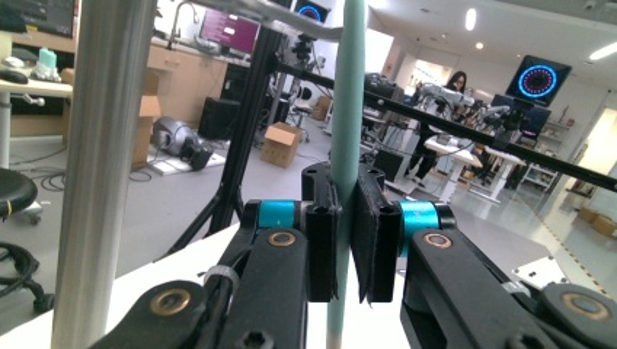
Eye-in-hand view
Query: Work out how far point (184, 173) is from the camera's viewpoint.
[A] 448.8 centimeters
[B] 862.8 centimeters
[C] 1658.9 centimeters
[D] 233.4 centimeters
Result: D
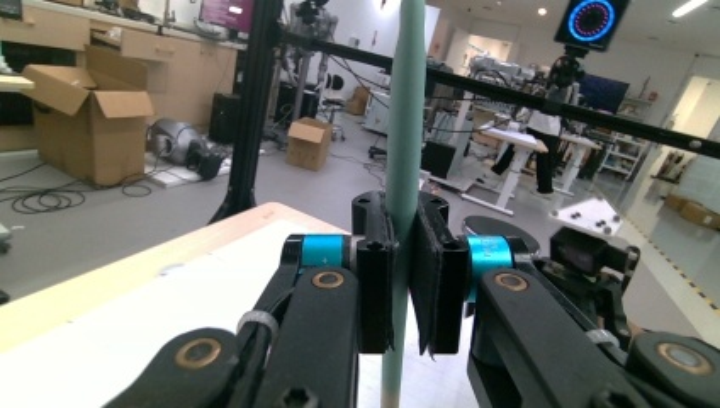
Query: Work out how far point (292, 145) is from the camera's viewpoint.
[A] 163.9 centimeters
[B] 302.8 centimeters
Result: B
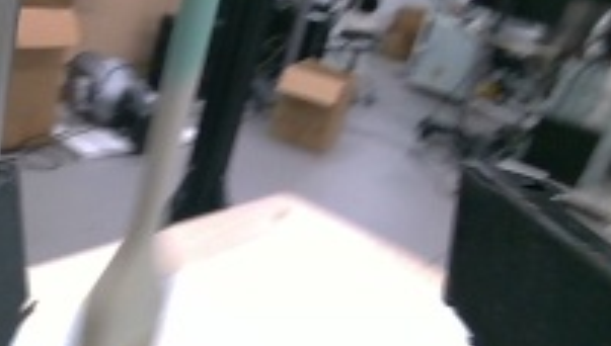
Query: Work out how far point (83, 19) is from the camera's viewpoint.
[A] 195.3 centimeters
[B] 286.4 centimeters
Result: B
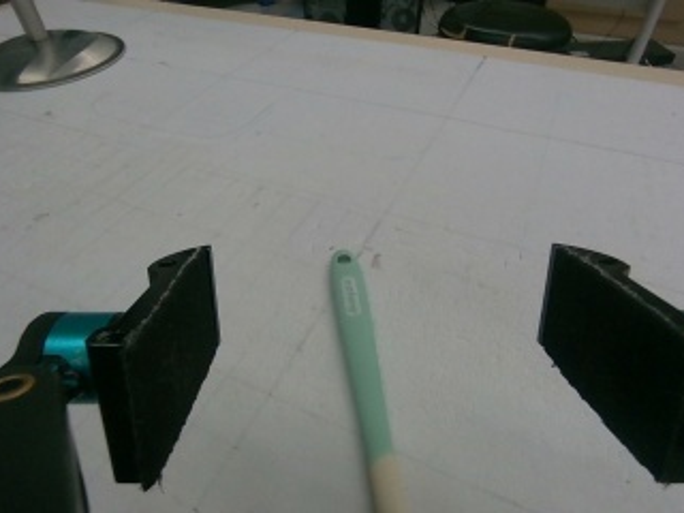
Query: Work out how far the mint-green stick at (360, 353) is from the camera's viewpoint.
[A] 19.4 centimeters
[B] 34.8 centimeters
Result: A
